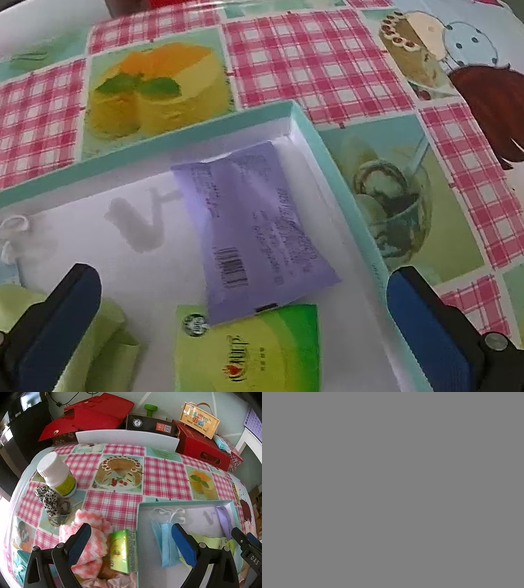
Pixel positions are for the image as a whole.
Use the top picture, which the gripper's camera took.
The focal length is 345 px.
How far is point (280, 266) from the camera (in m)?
0.151
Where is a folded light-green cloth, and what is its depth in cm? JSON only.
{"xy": [92, 382], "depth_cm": 13.4}
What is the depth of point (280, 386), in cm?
11.9
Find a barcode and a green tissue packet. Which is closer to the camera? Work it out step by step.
Barcode: at (232, 267), depth ≈ 14.8 cm
Green tissue packet: at (248, 359), depth ≈ 12.6 cm
Comparison: 12.6 < 14.8
Closer to the camera: green tissue packet
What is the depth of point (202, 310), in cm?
13.9
